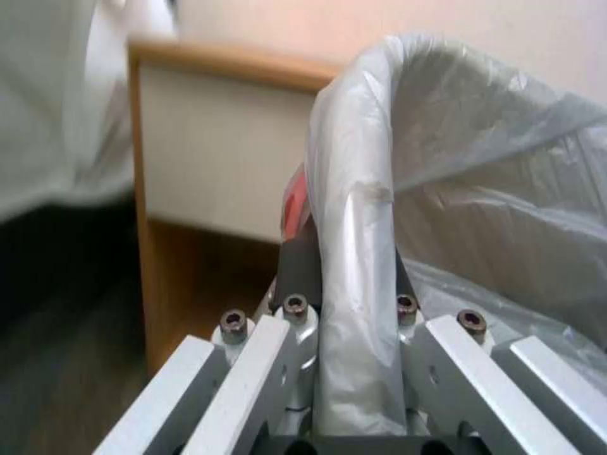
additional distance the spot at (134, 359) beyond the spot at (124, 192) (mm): 125
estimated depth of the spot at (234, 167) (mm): 377
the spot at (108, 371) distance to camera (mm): 528
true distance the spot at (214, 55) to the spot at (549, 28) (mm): 631
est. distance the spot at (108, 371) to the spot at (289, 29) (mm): 586
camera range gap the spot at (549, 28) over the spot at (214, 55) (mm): 249
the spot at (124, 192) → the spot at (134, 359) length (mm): 261
